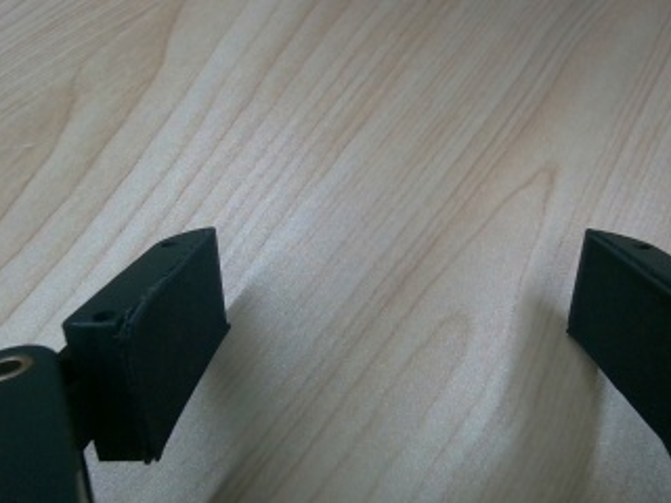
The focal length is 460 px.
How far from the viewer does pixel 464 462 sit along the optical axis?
3.47 inches

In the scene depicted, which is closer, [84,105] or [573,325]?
[573,325]

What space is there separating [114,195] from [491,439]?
107mm

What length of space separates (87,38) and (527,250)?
0.15 m

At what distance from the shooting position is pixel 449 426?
91 millimetres

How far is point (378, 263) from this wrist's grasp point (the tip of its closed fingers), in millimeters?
9

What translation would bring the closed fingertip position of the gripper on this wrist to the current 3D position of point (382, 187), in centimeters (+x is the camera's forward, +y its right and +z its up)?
(0.5, -0.4, 2.4)

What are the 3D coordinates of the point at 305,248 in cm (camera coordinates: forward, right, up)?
(11.1, -0.7, 0.1)

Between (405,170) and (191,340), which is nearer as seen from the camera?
(191,340)

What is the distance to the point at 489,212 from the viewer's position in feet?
0.37

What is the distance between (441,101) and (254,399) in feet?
0.31

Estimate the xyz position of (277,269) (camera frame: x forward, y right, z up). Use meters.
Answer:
(0.109, -0.013, -0.004)

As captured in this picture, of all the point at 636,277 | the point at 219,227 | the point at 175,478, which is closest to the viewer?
the point at 636,277

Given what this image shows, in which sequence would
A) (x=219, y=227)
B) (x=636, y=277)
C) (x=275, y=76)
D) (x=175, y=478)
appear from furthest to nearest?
(x=275, y=76) → (x=219, y=227) → (x=175, y=478) → (x=636, y=277)

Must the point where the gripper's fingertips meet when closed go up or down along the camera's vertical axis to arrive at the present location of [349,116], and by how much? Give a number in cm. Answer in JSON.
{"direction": "up", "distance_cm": 4.6}

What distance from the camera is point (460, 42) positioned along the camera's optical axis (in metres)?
0.14

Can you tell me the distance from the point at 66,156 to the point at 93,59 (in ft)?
0.12

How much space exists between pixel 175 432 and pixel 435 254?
0.07 m

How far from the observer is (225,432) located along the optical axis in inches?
3.68

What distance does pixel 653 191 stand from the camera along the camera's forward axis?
0.372 feet

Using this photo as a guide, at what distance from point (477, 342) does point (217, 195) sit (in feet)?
0.24

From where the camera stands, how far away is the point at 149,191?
0.395 ft

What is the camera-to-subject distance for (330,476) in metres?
0.09

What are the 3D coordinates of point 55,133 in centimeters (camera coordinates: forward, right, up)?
(13.1, -7.8, 3.3)

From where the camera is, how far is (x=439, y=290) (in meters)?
0.10

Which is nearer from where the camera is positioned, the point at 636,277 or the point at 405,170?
the point at 636,277

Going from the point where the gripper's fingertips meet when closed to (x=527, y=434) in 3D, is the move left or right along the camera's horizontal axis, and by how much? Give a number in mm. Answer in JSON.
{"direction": "right", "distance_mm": 22}
